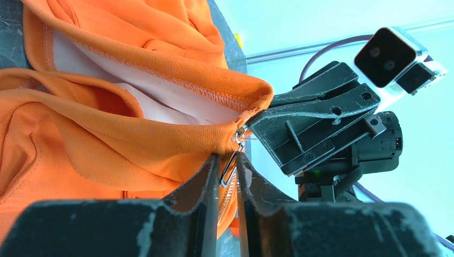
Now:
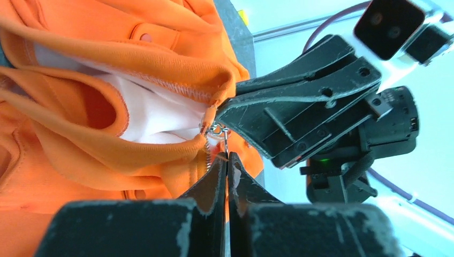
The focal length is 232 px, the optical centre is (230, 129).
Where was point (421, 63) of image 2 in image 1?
[408, 92]
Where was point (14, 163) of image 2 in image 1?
[29, 164]
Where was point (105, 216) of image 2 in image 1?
on the gripper
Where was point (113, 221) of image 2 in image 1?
on the gripper
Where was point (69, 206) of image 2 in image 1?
on the gripper
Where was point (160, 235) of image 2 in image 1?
on the gripper
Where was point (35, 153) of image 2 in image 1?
[50, 155]
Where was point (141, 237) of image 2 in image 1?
on the gripper
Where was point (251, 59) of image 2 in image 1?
hidden
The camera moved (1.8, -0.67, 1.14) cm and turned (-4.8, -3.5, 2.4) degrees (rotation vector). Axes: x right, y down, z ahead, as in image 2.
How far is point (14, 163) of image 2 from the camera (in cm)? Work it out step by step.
Same point in image 1: (29, 164)
Lens distortion: small
Corrected for the turn = (29, 164) rotated by (4.8, 3.5, -2.4) degrees = (56, 151)
Disparity in x = 56 - 14 = 42 px
Pixels from centre = 56 - 230 = -174 px
Depth = (focal length · move right - pixels from centre · move ahead) / disparity = (232 · 1.8 - (-174) · 1.14) / 42 = (417.6 - (-198.36)) / 42 = 615.96 / 42 = 14.7 cm
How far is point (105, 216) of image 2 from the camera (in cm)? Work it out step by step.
Same point in image 1: it moves with the camera, so can't triangulate
Depth by eye ≈ 3.3 cm
